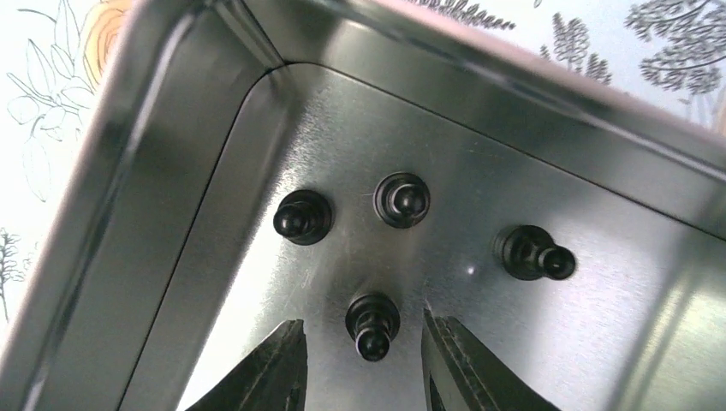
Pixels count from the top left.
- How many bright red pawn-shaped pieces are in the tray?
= None of the pawn-shaped pieces are red; there are four and they are all black.
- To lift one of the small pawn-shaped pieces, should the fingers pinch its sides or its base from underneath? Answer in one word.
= Sides
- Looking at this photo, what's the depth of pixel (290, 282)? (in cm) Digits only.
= 11.1
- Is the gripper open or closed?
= The gripper is open, with a gap between its two fingers.
